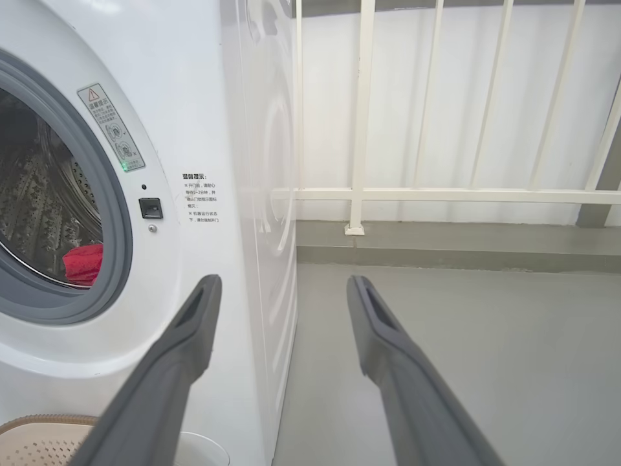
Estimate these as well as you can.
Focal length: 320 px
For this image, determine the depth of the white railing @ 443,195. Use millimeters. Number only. 1186
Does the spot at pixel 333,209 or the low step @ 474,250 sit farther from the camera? spot at pixel 333,209
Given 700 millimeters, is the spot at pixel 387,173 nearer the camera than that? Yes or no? No
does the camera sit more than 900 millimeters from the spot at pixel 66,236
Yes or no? No
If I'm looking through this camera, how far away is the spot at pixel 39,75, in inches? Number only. 10.5
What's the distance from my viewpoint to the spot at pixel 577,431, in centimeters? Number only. 58.4
